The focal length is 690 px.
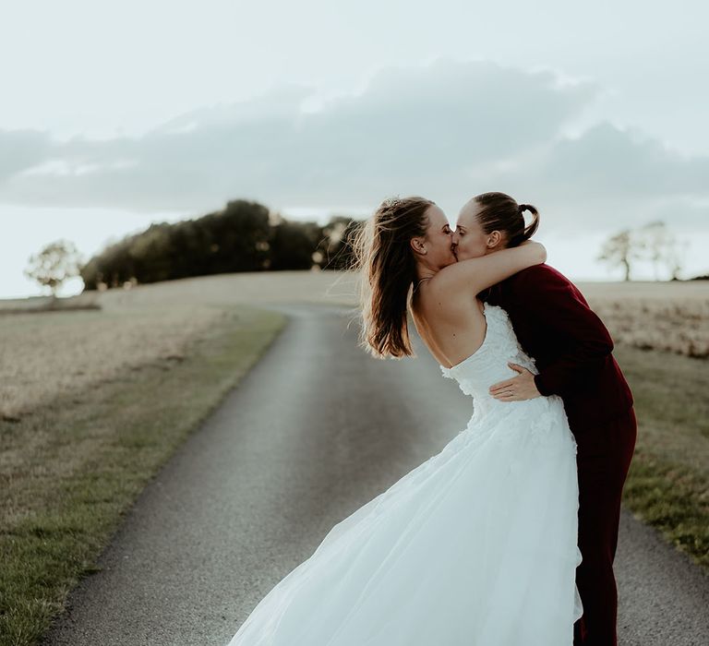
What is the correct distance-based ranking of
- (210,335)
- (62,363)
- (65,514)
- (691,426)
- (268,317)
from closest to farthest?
(65,514) < (691,426) < (62,363) < (210,335) < (268,317)

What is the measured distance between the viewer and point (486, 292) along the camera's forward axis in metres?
3.40

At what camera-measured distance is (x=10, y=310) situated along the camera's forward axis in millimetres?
46594

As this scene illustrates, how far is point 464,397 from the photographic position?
11.5 meters

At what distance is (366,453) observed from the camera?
316 inches

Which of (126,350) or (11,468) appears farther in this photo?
(126,350)

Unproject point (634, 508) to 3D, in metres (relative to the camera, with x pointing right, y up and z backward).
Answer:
(2.44, -1.62, -6.01)

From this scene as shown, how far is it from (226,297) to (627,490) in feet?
169

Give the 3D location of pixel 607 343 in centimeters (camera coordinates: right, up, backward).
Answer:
(114, -9, -311)

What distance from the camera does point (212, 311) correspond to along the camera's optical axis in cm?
3516

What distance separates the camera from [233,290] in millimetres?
59469

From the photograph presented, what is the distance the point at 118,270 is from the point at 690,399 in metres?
72.2

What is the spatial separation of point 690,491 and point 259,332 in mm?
18133

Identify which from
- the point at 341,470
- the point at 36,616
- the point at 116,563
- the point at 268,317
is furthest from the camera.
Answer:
the point at 268,317

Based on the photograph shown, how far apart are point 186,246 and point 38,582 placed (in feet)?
241

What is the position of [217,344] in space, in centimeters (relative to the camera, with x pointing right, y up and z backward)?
(-400, -63, -2008)

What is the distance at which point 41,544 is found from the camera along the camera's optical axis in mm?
5113

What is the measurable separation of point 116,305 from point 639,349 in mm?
43442

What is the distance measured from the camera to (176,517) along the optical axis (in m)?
5.89

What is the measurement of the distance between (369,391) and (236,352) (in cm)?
656

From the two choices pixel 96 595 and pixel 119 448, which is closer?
pixel 96 595

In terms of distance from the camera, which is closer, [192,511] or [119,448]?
[192,511]

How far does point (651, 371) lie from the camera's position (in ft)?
46.9
